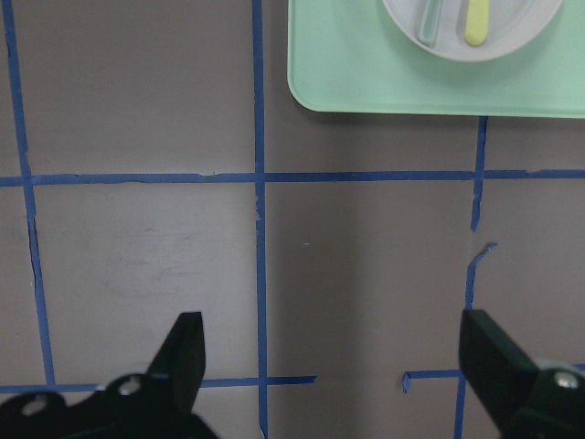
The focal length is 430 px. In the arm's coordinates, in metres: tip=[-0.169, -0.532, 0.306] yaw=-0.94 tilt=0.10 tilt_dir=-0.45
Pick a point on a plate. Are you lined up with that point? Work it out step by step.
Plate: at (516, 20)
Where the gripper would land: (293, 209)
Gap right in the picture ≈ 0.226 m
Gap up in the picture ≈ 0.186 m
Picture right, in the arm's axes = (cos(yaw), sin(yaw)) = (cos(-0.94), sin(-0.94)) = (0.590, -0.808)
Picture up, in the arm's axes = (-sin(yaw), cos(yaw)) = (0.808, 0.590)
Move = gap right * picture right + gap up * picture up = 0.226 * (0.590, -0.808) + 0.186 * (0.808, 0.590) = (0.284, -0.073) m
Target = tip + move = (-0.169, -0.532) + (0.284, -0.073) = (0.115, -0.605) m
Distance to move = sqrt(0.284^2 + (-0.073)^2) = 0.293 m
Lined up (within 0.02 m)? 0.293 >= 0.02, so no
